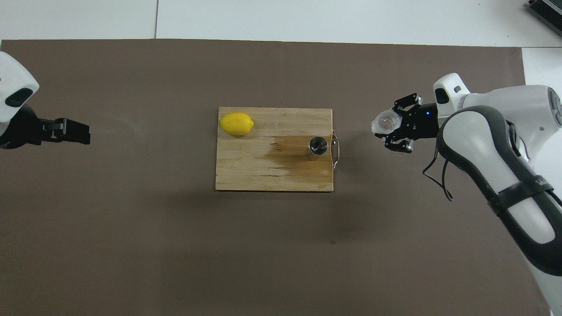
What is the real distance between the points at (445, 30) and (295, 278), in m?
0.88
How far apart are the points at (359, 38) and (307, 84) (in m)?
0.22
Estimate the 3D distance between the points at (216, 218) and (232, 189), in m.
0.09
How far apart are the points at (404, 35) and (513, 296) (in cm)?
81.7
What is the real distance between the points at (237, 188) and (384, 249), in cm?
45.1
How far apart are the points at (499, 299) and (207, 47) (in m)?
1.11
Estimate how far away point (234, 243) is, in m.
0.85
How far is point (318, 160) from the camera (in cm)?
86.1
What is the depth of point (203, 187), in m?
0.86
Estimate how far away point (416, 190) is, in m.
0.87
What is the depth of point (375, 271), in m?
0.85
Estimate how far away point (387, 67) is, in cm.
92.7
